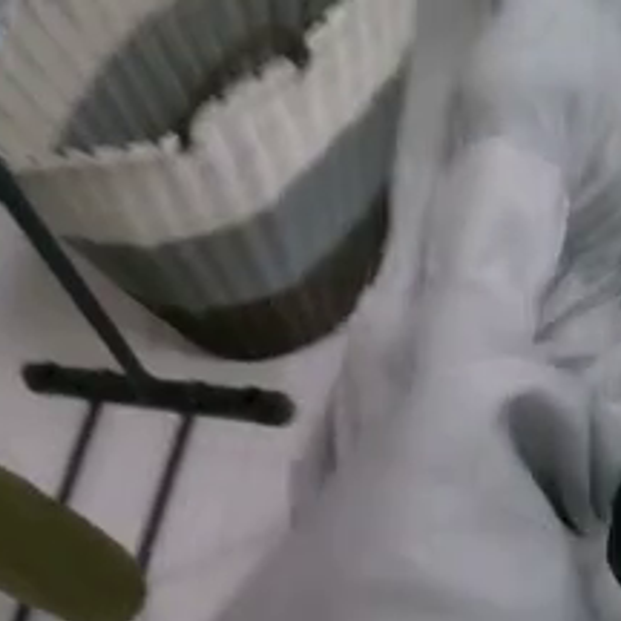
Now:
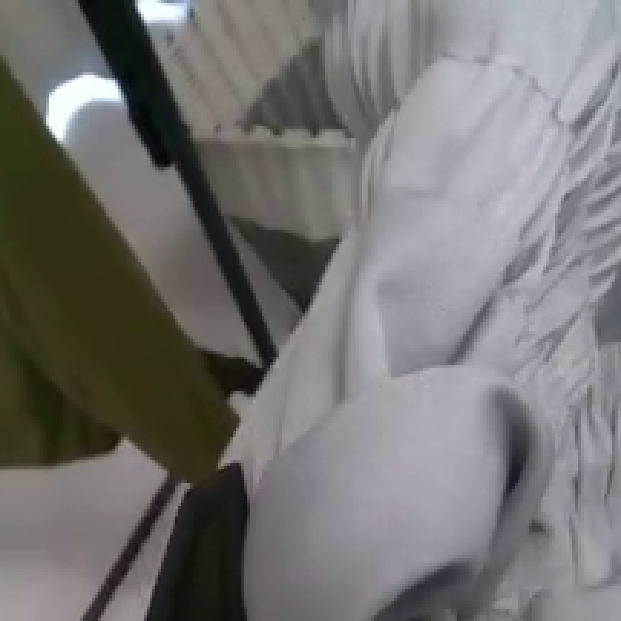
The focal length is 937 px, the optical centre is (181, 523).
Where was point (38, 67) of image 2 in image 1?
out of view
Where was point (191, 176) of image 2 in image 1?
[16, 206]
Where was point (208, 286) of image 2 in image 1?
[59, 304]
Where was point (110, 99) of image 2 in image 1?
out of view
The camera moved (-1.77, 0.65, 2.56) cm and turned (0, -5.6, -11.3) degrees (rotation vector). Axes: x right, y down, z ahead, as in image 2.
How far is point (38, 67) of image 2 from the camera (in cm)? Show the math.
Match in image 1: out of view, so can't triangulate
Depth ≈ 157.7 cm
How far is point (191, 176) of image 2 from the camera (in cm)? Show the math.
Match in image 1: (16, 206)
Lens distortion: small
Without the rotation = (16, 206) rotated by (0, 5.6, 11.3) degrees = (173, 192)
Disparity in x = 173 - 191 = -18 px
Pixels from centre = 173 - 181 = -8 px
Depth = (focal length × move right - pixels from centre × move ahead) / disparity = (937 × (-1.77) - (-8) × 2.56) / (-18) = (-1658.49 - (-20.48)) / (-18) = -1638.01 / (-18) = 91.0 cm
